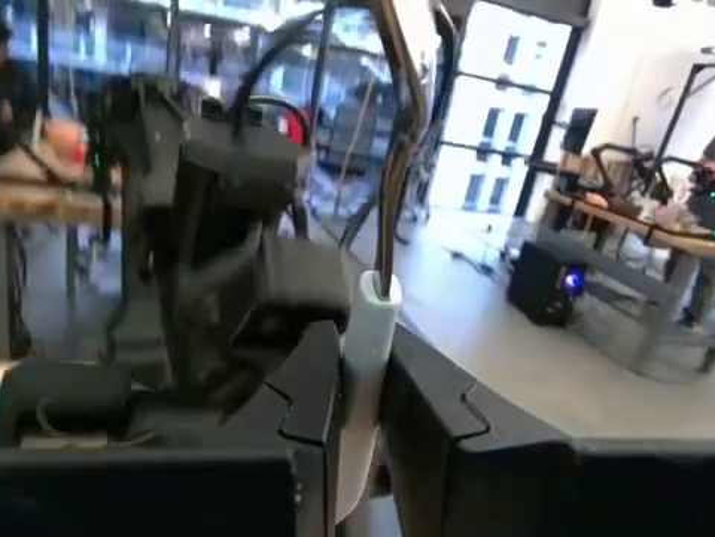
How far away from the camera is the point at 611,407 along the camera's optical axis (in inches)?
102.58

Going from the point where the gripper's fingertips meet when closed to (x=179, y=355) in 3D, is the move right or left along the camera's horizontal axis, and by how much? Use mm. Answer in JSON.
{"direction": "left", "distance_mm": 81}

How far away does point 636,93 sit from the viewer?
4.320 metres

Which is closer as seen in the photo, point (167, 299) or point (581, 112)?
point (167, 299)

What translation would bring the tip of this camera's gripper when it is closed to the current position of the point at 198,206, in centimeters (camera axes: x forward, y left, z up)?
(10.9, 7.5, 4.6)

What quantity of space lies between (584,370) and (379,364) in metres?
3.209

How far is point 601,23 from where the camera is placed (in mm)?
4636

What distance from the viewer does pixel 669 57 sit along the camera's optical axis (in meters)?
4.173

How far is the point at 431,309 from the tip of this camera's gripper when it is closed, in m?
3.287

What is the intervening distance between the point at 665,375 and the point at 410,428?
3.612 meters

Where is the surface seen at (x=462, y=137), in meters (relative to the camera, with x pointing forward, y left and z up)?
(4.915, -1.034, 1.299)

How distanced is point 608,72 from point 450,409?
5352 mm

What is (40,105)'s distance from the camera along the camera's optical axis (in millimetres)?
2068

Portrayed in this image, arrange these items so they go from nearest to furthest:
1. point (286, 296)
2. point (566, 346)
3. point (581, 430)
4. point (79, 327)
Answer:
point (286, 296), point (79, 327), point (581, 430), point (566, 346)

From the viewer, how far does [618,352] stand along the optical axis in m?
3.194

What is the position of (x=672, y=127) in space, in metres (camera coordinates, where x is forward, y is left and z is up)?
(4.009, -2.487, 1.117)

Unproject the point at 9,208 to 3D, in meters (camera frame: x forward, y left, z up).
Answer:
(1.272, 0.973, 0.169)

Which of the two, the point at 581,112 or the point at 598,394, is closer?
the point at 598,394

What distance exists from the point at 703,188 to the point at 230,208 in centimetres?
364.1

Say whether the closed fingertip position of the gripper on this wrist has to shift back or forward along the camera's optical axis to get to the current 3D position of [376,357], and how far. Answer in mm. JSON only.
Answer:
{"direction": "back", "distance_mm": 22}

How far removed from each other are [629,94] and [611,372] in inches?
101.64

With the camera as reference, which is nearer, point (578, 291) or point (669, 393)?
point (669, 393)

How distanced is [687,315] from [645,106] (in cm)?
193.6

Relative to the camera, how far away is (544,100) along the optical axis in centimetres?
493.1

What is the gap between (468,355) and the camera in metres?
2.830

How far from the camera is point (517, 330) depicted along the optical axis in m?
3.317

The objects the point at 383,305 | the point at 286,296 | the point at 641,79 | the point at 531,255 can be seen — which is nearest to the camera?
the point at 383,305
